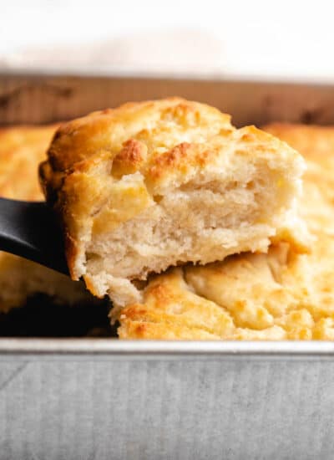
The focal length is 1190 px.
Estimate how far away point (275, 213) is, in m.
0.362
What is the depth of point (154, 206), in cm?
35.2
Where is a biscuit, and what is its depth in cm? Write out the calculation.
Location: (165, 191)
Edge pixels: (50, 203), (298, 178)
Span in pixels = √((298 − 50)² + (203 − 178)²) = 249 px
Actual span ≈ 7.5 cm
Distance from the camera = focal length × actual span / span in pixels = 1190 × 7.5 / 249 = 35.8 cm
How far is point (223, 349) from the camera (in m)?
0.308
